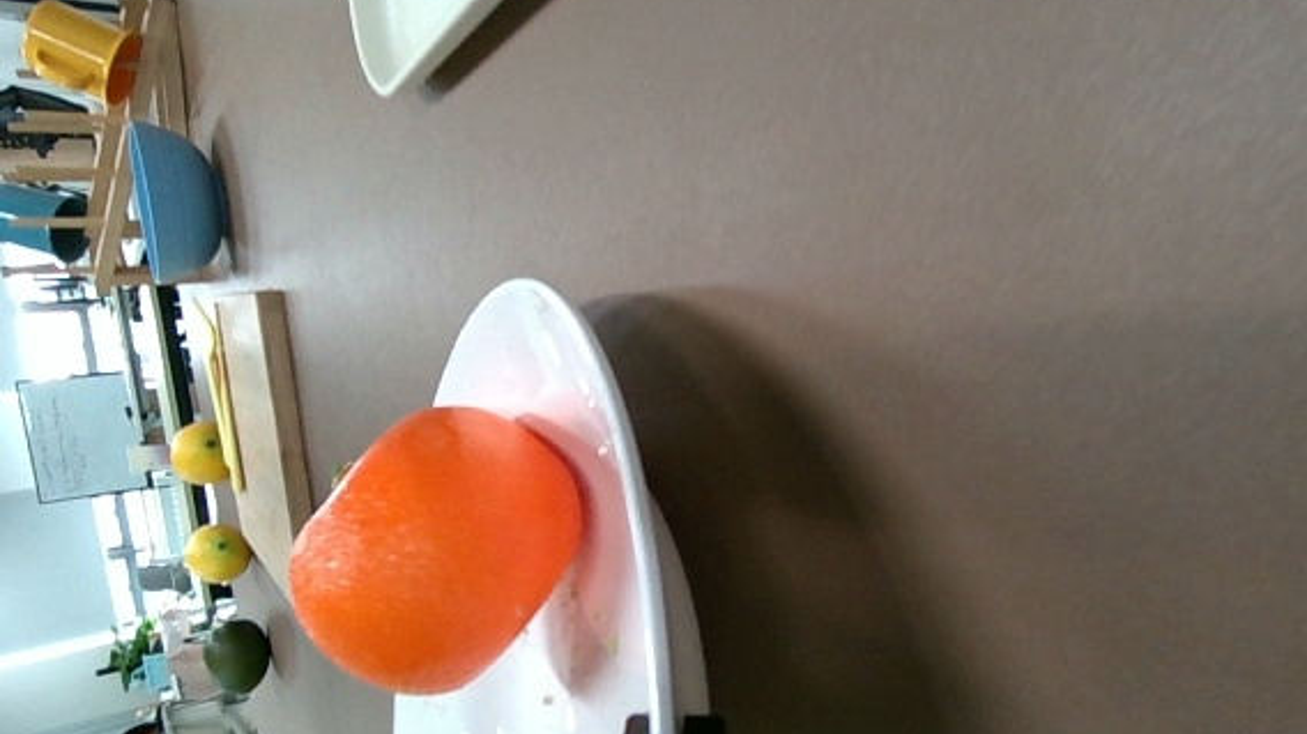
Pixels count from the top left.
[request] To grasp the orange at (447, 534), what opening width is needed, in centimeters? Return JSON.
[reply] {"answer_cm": 5.3}
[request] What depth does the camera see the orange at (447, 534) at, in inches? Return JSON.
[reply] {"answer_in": 7.7}
